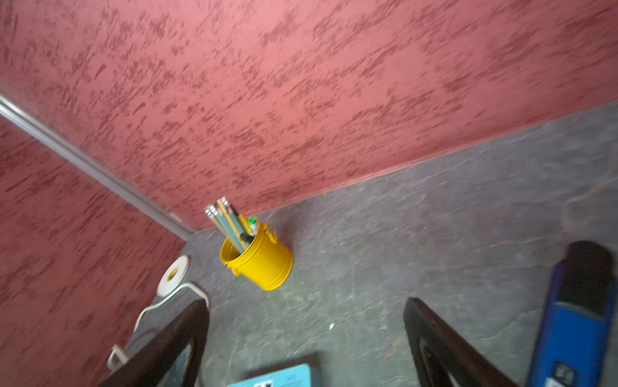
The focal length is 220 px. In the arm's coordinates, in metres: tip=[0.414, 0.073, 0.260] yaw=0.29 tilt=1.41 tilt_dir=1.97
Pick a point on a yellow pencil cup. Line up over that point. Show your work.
Yellow pencil cup: pixel (265, 263)
Going straight down, the gripper lands: below the image
Error right in the image ≈ -0.206 m
Error up in the image ≈ 0.200 m
Image right, in the arm's axes = (cos(yaw), sin(yaw)) = (cos(0.29), sin(0.29)) = (0.958, 0.286)
Image up, in the arm's axes = (-sin(yaw), cos(yaw)) = (-0.286, 0.958)
Move = error right · image right + error up · image up = -0.206 · (0.958, 0.286) + 0.200 · (-0.286, 0.958) = (-0.255, 0.133) m
New position = tip + move = (0.414, 0.073) + (-0.255, 0.133) = (0.159, 0.206) m
Distance to move = √((-0.255)² + 0.133²) = 0.288 m
Lined up to begin with (within 0.02 m)? 0.288 ≥ 0.02, so no
